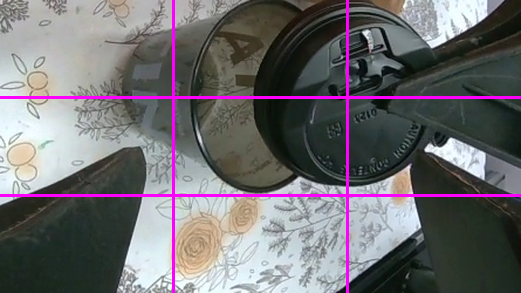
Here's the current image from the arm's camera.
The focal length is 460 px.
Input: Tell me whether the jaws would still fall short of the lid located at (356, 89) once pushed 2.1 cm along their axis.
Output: Yep
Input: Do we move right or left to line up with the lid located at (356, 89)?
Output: Right
